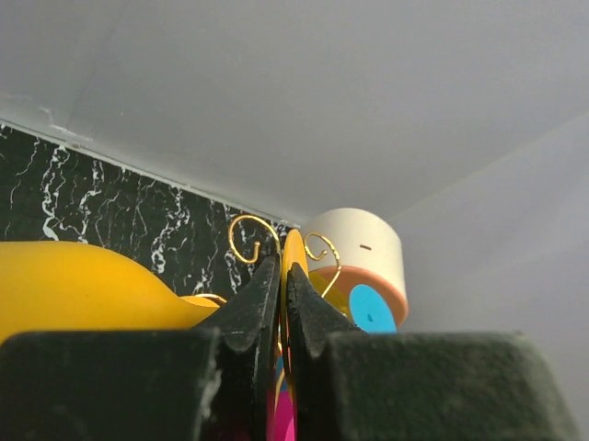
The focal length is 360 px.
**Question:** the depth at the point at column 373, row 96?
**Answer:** Approximately 66.2 centimetres.

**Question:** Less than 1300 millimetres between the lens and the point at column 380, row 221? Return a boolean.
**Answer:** True

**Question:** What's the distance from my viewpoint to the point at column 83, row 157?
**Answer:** The camera is 63.4 centimetres from the point at column 83, row 157.

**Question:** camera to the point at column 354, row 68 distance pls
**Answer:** 60.9 centimetres or so.

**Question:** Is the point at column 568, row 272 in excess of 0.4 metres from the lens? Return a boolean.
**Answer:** True

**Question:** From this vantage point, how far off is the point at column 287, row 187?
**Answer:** About 85.7 centimetres from the camera.

